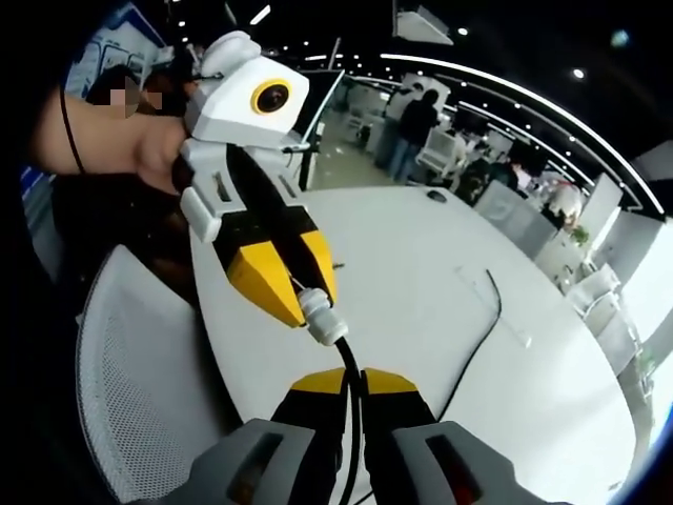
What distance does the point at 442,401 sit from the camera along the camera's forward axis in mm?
285

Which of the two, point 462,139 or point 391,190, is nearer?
point 391,190

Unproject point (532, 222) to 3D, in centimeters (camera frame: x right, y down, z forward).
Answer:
(92.5, -19.6, 81.2)

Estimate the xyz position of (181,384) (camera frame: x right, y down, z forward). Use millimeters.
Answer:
(-218, 162, 198)

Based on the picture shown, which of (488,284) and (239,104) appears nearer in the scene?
(239,104)

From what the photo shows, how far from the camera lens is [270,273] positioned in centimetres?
10.5

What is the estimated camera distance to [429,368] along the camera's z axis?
32.9cm

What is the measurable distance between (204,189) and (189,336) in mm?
290

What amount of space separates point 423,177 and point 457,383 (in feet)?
10.272

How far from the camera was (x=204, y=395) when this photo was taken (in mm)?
216

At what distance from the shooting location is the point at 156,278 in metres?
0.245

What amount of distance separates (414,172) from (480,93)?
9.961 feet

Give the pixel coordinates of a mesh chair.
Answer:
[137,389]

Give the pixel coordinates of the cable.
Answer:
[355,408]

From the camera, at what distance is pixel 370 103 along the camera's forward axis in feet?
12.555

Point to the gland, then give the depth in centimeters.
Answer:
(321, 315), 11.4 centimeters

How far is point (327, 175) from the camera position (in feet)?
8.995

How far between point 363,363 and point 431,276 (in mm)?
294

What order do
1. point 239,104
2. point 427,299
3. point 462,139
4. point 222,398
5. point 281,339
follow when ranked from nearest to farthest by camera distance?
point 239,104 < point 222,398 < point 281,339 < point 427,299 < point 462,139

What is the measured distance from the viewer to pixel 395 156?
3.002m
